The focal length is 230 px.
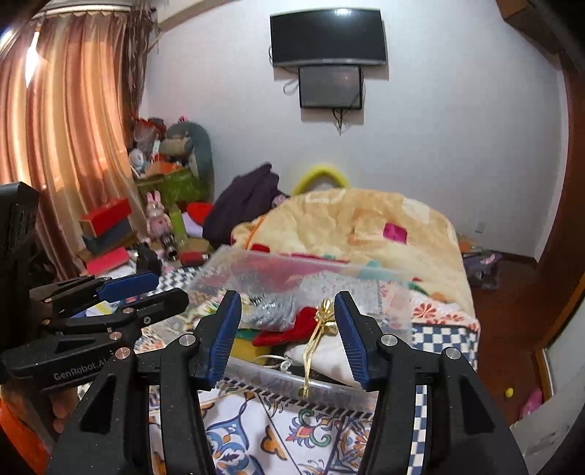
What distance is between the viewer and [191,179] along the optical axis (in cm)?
158.8

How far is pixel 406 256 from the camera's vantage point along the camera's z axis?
1.874 ft

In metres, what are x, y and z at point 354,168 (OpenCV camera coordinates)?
(0.462, -0.498, 1.429)

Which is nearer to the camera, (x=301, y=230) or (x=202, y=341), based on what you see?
(x=202, y=341)

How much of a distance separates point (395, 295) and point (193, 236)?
1.03m

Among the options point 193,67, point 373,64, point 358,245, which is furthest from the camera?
point 193,67

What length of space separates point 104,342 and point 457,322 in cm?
38.6

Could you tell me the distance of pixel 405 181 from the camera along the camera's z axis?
1345 mm

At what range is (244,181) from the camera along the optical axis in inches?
39.01

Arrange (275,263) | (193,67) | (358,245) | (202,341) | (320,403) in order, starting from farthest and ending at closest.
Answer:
(193,67), (358,245), (275,263), (320,403), (202,341)

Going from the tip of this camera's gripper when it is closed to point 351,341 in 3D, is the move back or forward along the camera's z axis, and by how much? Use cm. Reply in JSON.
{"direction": "back", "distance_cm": 4.1}

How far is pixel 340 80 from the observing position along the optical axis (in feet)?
3.57

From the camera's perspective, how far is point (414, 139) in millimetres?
1183

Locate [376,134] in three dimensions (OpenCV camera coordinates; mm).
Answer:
(582, -696, 1260)

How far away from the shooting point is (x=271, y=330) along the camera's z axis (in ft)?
0.68

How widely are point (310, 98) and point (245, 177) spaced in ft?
2.32

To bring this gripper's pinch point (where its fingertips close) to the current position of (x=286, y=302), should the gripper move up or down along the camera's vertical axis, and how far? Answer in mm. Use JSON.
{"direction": "down", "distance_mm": 26}

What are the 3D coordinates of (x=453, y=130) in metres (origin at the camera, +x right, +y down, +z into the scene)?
(1.094, -0.730, 1.035)

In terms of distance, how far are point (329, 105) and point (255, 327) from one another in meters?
1.38

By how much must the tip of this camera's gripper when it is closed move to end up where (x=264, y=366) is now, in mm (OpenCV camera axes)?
(-22, 82, 65)

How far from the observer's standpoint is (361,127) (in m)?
1.27

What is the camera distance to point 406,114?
43.87 inches

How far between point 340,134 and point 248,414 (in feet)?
4.95

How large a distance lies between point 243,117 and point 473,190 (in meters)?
1.76

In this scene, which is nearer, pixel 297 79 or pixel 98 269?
pixel 98 269

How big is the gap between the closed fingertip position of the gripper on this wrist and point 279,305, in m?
0.10

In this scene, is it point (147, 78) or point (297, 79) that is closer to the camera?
point (297, 79)
